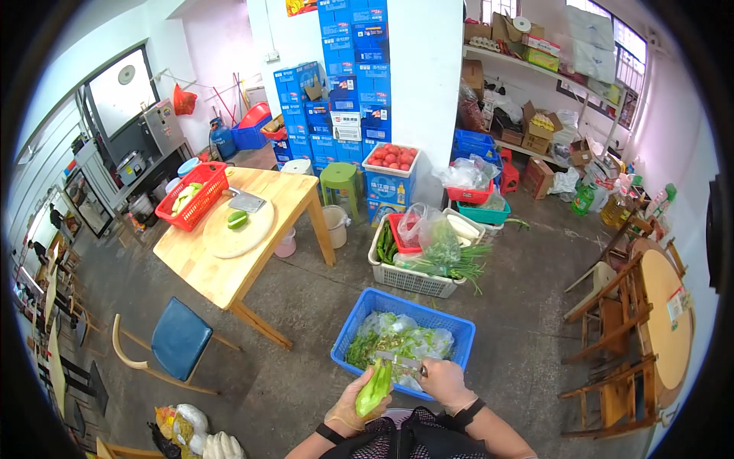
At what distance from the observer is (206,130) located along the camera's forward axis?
1.72m

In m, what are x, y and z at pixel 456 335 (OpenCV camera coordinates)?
(0.477, 0.537, 1.108)

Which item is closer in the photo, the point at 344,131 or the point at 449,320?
the point at 449,320

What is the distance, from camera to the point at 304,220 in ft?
5.60

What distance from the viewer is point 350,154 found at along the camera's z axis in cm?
157.4

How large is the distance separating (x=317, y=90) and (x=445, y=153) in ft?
3.08

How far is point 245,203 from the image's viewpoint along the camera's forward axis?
89.0 centimetres

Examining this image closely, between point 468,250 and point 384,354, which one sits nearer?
point 384,354

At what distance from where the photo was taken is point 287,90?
1259 millimetres

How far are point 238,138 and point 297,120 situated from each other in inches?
40.96

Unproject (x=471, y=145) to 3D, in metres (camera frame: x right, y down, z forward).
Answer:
(0.748, -0.632, 1.484)

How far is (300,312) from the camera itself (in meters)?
1.31

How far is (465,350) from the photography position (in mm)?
954

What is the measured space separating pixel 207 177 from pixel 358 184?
3.403 feet

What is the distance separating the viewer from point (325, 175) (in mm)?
1468

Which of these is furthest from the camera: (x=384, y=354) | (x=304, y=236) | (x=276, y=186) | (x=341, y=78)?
(x=304, y=236)

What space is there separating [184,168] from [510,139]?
119.24 inches

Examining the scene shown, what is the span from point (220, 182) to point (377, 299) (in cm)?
97.2

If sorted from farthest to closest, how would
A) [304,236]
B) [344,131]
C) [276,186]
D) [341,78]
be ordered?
[304,236], [344,131], [341,78], [276,186]

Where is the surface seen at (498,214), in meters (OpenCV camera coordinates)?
(0.831, -0.126, 1.325)

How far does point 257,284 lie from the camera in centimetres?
135.8

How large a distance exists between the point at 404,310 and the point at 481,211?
2.537 feet

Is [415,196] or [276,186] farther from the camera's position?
[415,196]
